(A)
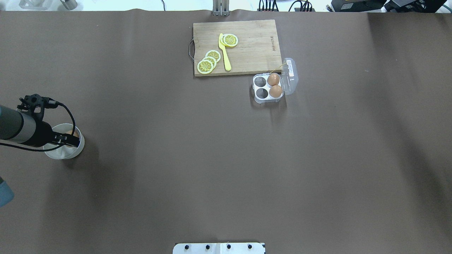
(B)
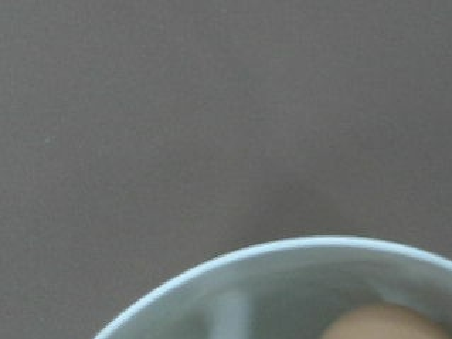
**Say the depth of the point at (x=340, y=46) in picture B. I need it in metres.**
0.178 m

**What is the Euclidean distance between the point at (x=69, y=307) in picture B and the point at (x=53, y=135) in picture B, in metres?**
0.045 m

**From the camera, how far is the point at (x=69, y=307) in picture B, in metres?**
0.180 m

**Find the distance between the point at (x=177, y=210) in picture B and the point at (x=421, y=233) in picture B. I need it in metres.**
0.066 m

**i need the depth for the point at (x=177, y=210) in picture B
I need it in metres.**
0.179 m

